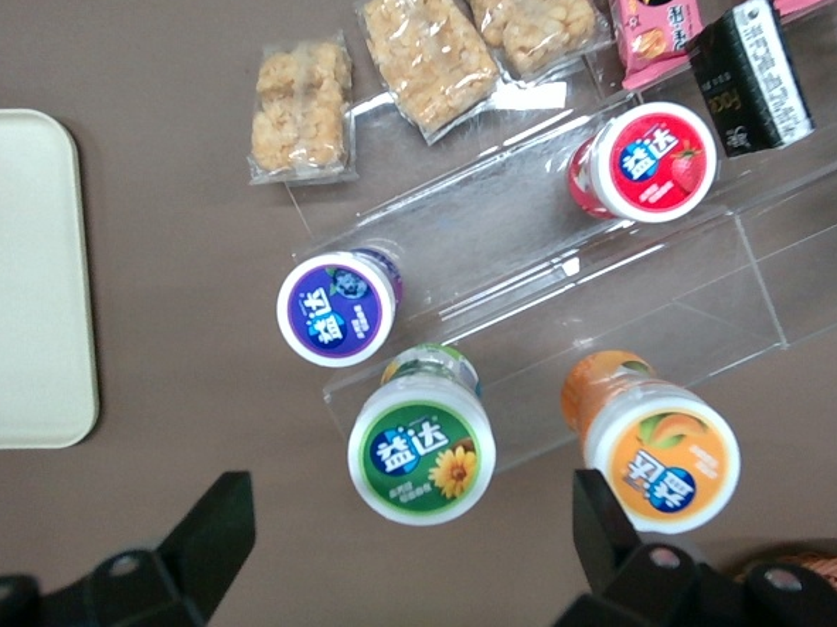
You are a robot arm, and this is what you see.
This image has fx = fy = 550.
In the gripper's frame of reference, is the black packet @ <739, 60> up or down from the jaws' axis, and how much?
0.152 m up

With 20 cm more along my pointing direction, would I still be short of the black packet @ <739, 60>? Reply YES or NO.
NO

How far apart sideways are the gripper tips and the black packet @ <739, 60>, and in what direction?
0.153 m right

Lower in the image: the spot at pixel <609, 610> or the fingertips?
the spot at pixel <609, 610>

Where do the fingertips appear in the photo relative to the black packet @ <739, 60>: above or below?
below

